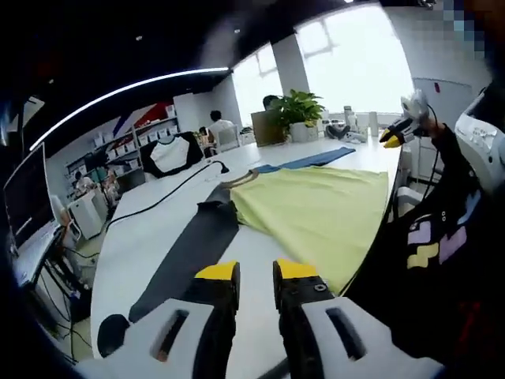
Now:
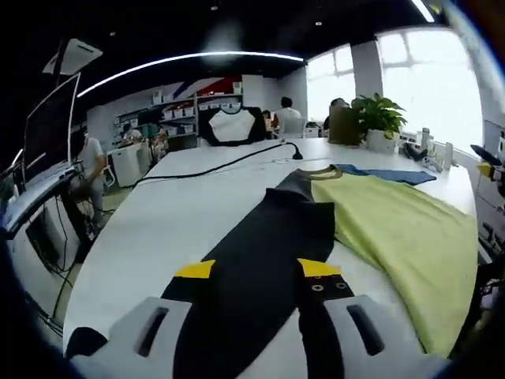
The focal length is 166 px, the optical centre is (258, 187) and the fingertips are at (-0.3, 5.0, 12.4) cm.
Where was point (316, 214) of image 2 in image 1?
[229, 213]
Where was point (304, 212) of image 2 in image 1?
[222, 214]
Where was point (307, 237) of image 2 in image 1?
[222, 232]
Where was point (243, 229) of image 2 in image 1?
[182, 240]
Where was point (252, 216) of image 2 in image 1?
[188, 228]
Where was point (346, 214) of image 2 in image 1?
[251, 206]
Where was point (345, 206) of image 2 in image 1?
[253, 201]
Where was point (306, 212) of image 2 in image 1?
[223, 213]
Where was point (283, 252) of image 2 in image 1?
[207, 249]
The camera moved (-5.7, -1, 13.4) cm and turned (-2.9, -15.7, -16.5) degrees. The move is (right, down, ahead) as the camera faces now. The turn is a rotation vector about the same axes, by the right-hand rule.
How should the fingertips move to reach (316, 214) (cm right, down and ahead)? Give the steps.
Same point in image 1: (229, 213)
Lens distortion: too large to triangulate
Depth by eye ≈ 20.8 cm
Right of the camera ≈ 7.7 cm
Down from the camera ≈ 3.6 cm
From the fingertips = (right, down, depth) - fingertips = (7.7, 3.6, 20.8) - (-0.3, 5.0, 12.4) = (8.0, -1.4, 8.4) cm
Between the fingers? no
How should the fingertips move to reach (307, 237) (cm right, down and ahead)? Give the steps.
Same point in image 1: (222, 232)
Lens distortion: too large to triangulate
Depth by eye ≈ 18.9 cm
Right of the camera ≈ 6.0 cm
Down from the camera ≈ 6.1 cm
From the fingertips = (right, down, depth) - fingertips = (6.0, 6.1, 18.9) - (-0.3, 5.0, 12.4) = (6.3, 1.1, 6.5) cm
Between the fingers? no
